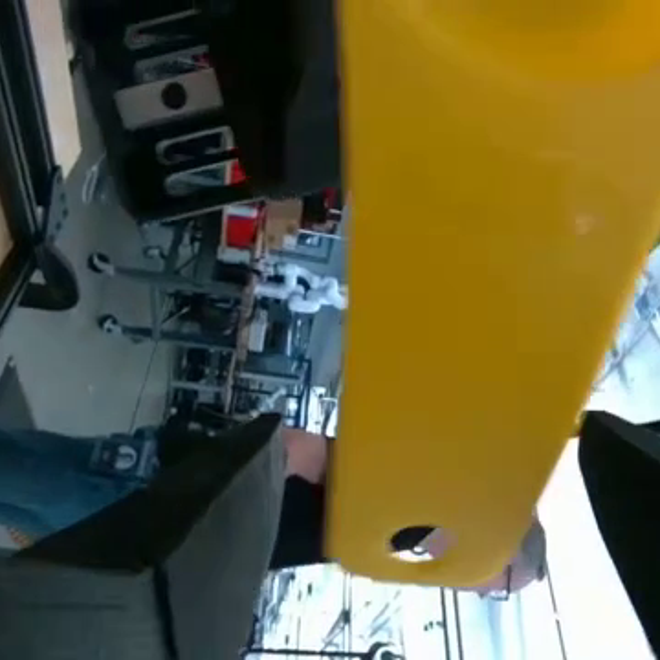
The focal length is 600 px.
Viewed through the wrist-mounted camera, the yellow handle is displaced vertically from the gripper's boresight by 6 centimetres up.
